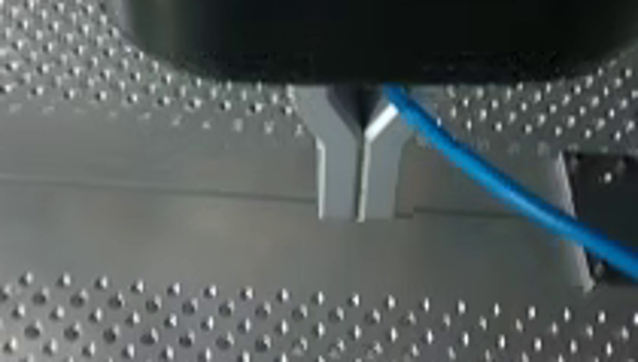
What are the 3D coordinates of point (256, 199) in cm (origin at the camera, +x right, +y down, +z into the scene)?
(-3.7, 1.1, 55.2)

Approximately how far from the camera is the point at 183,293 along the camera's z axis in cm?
50.6

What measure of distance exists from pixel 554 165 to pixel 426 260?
0.12 m

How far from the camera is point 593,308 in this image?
21.02 inches

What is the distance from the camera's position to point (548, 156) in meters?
0.60

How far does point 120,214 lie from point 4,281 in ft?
0.24

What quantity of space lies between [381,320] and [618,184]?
188 millimetres

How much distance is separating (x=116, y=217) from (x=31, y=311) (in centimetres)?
7.4

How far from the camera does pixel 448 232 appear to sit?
554mm

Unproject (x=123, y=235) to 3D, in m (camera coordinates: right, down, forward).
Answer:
(-0.112, 0.031, 0.524)

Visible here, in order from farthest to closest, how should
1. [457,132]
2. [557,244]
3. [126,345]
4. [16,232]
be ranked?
[457,132], [557,244], [16,232], [126,345]

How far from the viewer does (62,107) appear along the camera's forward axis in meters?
0.58

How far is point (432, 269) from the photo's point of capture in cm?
53.7

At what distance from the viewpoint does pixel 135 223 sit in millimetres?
530

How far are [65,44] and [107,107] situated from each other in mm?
65

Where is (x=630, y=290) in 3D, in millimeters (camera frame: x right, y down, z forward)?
(180, 63, 545)

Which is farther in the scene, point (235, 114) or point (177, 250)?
point (235, 114)

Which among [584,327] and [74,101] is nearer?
[584,327]

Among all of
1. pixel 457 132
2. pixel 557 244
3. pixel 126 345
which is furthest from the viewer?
pixel 457 132

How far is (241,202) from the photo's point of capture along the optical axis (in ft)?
1.80

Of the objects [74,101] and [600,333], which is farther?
[74,101]

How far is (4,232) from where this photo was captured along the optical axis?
0.52 metres

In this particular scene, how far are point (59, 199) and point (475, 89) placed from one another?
0.28 metres
